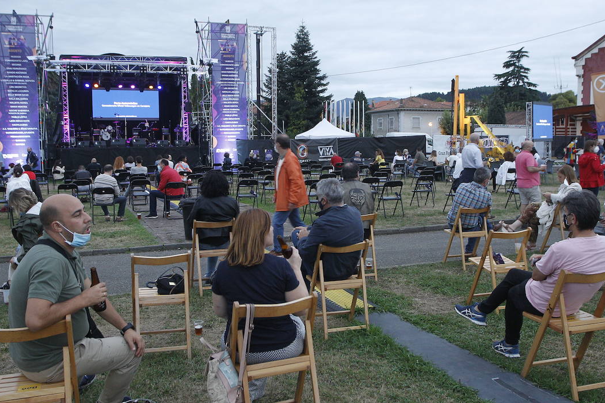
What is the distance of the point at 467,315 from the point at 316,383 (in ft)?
8.19

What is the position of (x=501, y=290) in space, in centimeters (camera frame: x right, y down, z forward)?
(159, 71, 411)

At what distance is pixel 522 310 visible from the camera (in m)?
3.84

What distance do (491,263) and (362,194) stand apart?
1.97 metres

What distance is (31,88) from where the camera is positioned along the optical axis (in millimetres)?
23121

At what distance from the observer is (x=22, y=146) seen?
22954 millimetres

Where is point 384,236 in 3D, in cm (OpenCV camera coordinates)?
(153, 65, 953)

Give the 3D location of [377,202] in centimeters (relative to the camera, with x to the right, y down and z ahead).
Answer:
(186, 3, 1267)

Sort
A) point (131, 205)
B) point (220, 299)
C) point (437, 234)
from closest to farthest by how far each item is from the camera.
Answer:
point (220, 299)
point (437, 234)
point (131, 205)

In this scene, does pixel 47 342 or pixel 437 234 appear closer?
pixel 47 342

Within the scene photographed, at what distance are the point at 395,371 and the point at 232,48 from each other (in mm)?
23851

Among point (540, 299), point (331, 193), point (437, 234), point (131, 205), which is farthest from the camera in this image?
point (131, 205)

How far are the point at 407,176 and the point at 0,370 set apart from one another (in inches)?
757

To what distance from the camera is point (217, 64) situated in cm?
2524

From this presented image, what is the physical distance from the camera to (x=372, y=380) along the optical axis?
369cm

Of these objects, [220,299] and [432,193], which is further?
[432,193]

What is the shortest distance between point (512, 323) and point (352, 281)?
4.39 ft

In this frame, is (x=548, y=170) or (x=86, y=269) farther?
(x=548, y=170)

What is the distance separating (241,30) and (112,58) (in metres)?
6.48

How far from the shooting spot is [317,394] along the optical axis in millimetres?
2897

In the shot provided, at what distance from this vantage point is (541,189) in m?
16.7

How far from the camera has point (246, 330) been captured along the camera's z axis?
108 inches

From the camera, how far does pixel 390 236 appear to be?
31.4 feet
